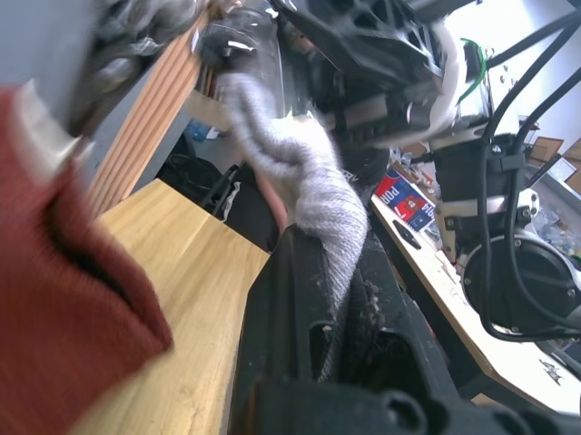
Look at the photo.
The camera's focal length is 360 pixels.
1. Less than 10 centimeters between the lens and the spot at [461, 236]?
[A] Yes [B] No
[B] No
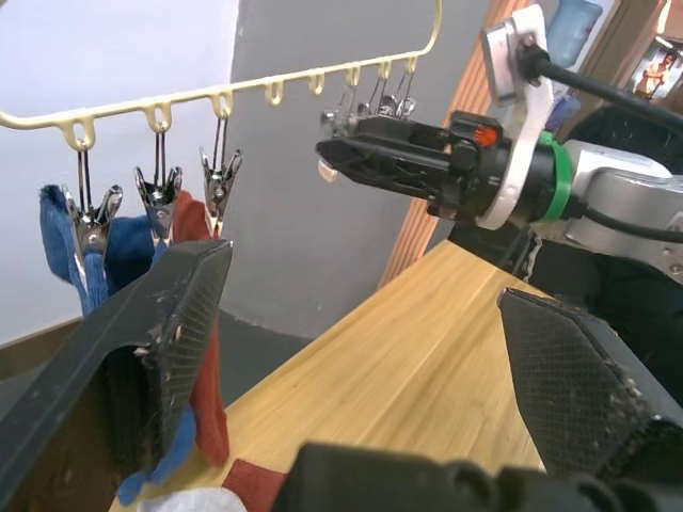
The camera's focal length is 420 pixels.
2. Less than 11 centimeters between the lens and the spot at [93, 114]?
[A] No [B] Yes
[A] No
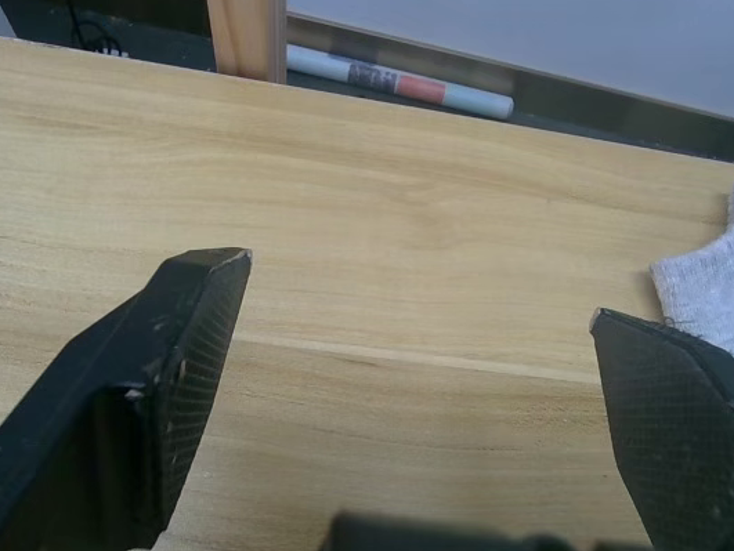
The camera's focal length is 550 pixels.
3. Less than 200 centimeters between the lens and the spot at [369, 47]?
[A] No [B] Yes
[B] Yes
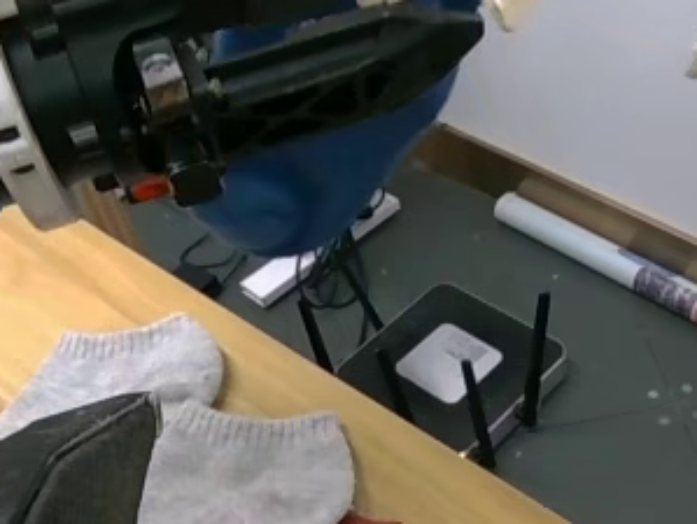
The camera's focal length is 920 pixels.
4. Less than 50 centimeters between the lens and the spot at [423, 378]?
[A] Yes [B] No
[B] No
